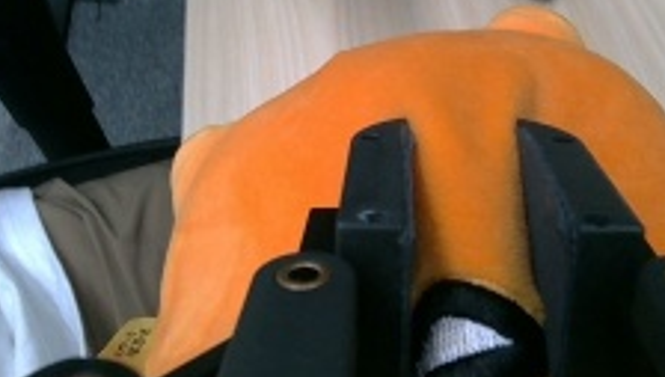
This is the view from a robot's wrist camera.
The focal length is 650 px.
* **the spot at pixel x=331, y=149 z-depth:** 11.7 centimeters
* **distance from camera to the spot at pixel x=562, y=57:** 13.2 centimeters
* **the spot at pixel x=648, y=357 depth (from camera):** 6.6 centimeters
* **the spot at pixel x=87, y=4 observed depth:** 134.8 centimeters
